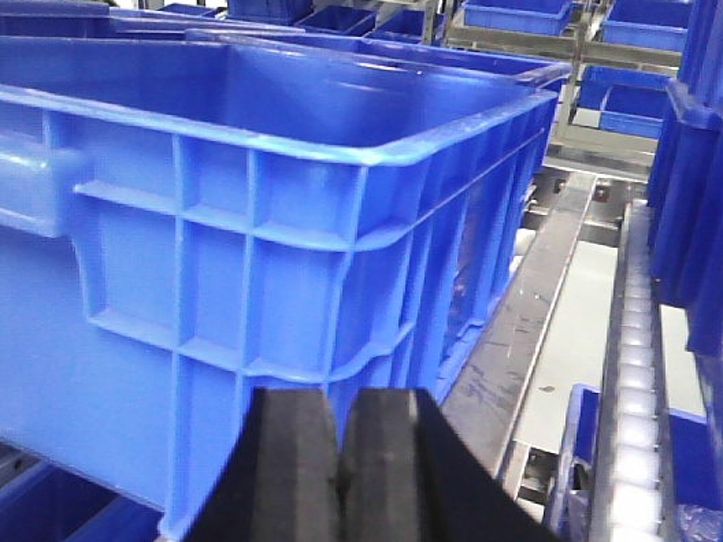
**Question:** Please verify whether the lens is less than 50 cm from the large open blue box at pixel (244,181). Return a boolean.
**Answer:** true

